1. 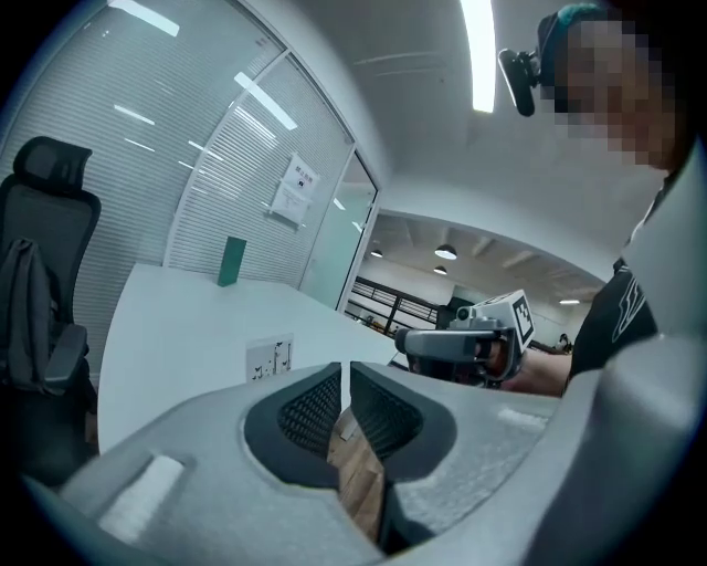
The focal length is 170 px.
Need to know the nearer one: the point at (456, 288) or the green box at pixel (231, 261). the green box at pixel (231, 261)
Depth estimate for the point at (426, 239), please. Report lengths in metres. about 4.80 meters
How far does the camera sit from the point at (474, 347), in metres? about 0.13 meters
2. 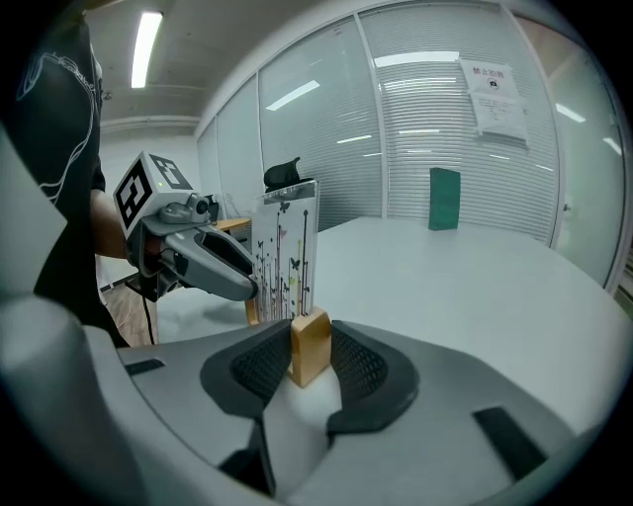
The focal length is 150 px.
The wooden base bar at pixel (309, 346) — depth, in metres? about 0.10 meters
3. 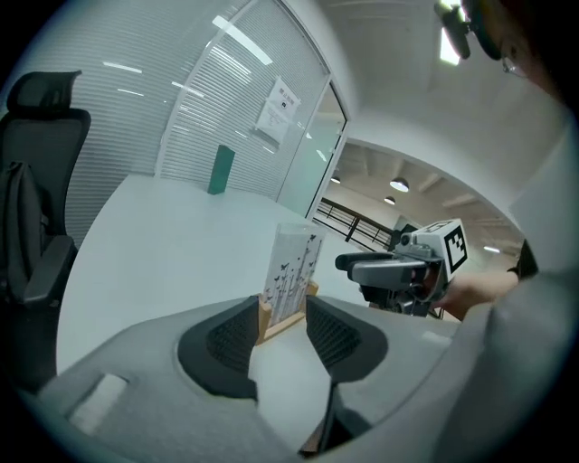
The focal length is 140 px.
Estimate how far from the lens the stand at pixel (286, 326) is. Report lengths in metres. about 0.18 meters
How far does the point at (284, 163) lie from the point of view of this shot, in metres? about 1.32 meters
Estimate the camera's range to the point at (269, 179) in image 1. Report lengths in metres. about 0.99 meters
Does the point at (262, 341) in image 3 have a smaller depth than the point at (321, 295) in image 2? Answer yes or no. yes
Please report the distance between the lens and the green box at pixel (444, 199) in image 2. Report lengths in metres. about 0.49 meters
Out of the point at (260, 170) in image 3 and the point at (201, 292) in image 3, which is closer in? the point at (201, 292) in image 3
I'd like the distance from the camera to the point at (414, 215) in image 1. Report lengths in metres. about 2.28 meters
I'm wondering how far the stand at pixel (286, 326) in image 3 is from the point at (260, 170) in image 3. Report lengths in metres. about 1.18 meters
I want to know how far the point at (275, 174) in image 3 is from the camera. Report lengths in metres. about 1.30 meters
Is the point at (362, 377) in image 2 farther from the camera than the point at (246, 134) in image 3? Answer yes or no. no
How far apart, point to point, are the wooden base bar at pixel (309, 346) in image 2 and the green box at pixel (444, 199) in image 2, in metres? about 0.74 meters
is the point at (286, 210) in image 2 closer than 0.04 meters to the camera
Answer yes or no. no
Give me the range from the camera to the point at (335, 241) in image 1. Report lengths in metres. about 1.92 meters
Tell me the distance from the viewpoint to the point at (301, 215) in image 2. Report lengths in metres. about 0.10 meters
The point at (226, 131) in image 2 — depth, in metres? about 1.56 meters
